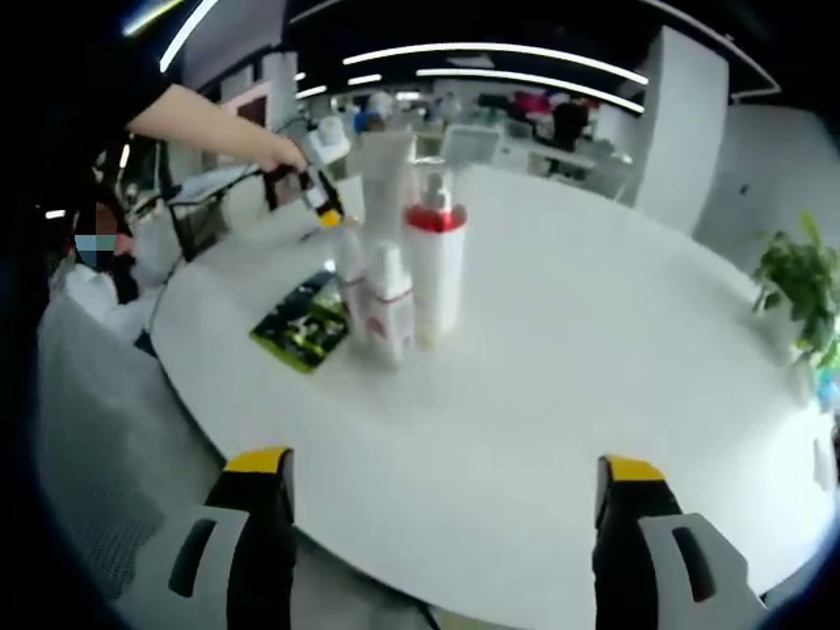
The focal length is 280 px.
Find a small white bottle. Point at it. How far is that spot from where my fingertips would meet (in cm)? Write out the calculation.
Where the fingertips would meet: at (459, 441), depth ≈ 12.8 cm
Small white bottle: at (389, 307), depth ≈ 19.4 cm
Forward = object depth − fingertip depth = 19.4 − 12.8 = 6.6 cm
Right of the fingertips ≈ -4.4 cm
Down from the fingertips ≈ -7.0 cm
Distance = √(forward² + right² + down²) = √(6.6² + (-4.4)² + (-7.0)²) = 10.6 cm
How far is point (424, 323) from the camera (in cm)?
24.6
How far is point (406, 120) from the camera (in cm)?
275.7
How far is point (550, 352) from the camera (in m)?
0.267
